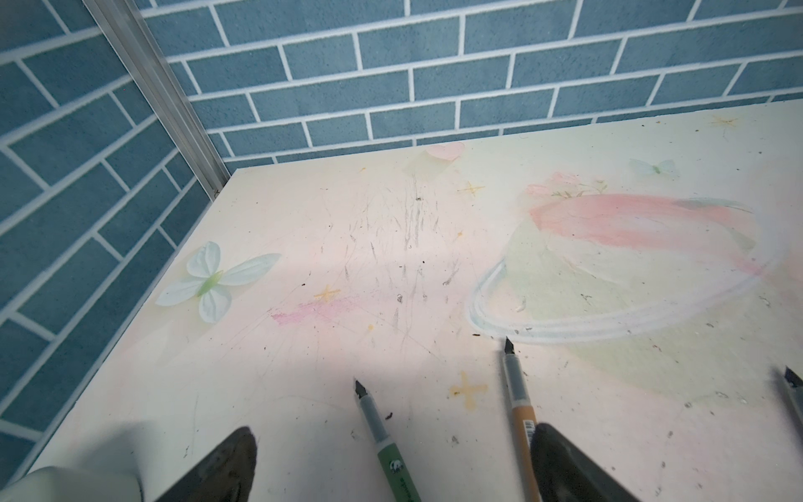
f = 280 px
> Forward distance along the approach axis, fingertips to the brown pen @ x=519, y=413 (inches)? Leave out the unit.
1.9
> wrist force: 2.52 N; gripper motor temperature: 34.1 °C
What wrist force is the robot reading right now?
2.52 N
> Tell me which way, left or right, the TCP should go for the brown pen @ x=519, y=413.
right
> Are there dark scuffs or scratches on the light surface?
Yes, there are dark scuffs and scratches on it.
> how far is the hand from the green pen @ x=392, y=460 at the finger tips
I need it in inches. Leave out the unit.
2.9
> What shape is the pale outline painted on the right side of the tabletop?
It is a large oval ring.
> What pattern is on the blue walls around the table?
A brick pattern with white lines
